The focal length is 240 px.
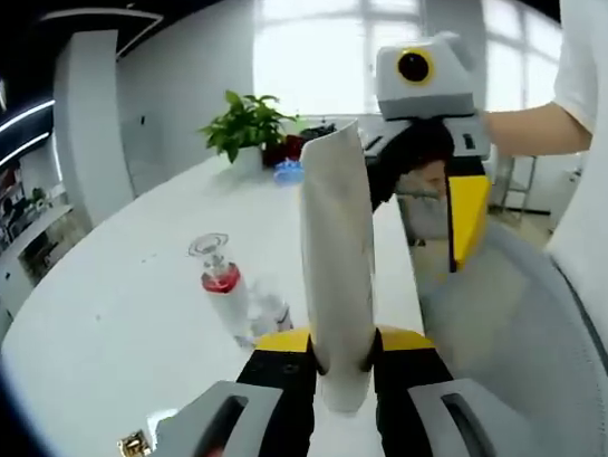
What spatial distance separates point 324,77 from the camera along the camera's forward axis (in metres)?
1.914

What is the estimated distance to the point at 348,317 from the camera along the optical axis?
8.1 cm

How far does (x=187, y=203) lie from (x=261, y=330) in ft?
2.419

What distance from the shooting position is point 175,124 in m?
2.325

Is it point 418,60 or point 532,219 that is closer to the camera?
point 418,60

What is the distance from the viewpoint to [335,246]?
0.074 m

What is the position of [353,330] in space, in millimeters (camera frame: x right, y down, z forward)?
(18, 38, 82)

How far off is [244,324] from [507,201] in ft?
9.355

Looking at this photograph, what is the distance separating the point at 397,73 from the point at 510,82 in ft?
8.666

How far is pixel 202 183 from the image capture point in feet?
3.283

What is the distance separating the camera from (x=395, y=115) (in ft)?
0.549

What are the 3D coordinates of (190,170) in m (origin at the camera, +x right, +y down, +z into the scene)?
(-0.708, -0.348, 1.305)

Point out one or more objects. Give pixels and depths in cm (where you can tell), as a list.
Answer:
- green potted plant (249, 125): 91.2 cm
- tall white soft tube (339, 265): 7.5 cm
- long white desk (124, 321)

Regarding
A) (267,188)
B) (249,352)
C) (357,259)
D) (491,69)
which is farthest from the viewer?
(491,69)

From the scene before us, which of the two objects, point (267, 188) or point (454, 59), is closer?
point (454, 59)

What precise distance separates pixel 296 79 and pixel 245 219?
1.931 m

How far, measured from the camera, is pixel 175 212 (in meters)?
0.739

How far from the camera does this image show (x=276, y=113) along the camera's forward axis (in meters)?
0.935
